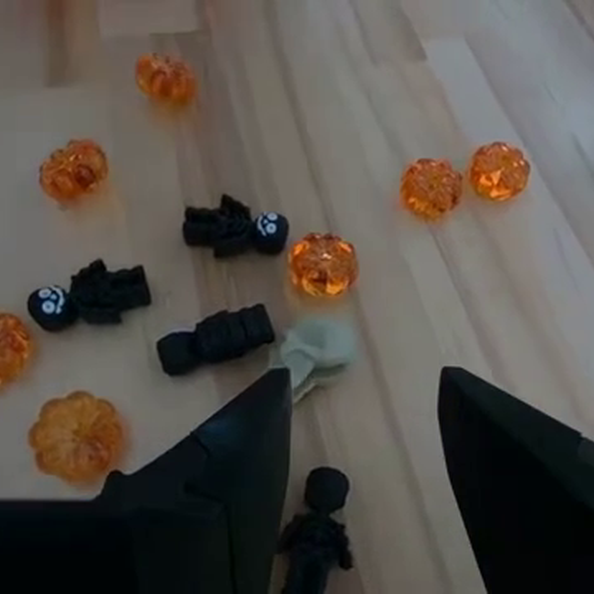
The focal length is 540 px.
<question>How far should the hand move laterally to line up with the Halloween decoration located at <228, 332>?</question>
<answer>left by 3.5 cm</answer>
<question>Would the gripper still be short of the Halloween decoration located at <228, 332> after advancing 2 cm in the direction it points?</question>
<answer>yes</answer>
